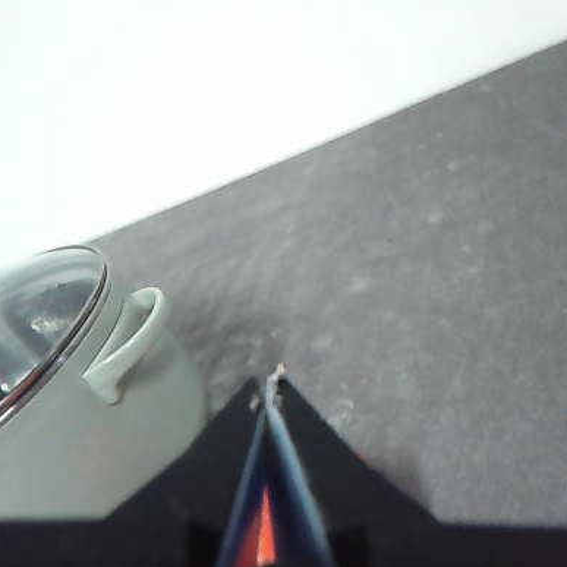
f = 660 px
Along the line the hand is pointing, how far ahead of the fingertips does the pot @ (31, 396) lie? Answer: 169 millimeters
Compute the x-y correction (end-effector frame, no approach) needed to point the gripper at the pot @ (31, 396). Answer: 117 millimeters to the left, 107 millimeters down
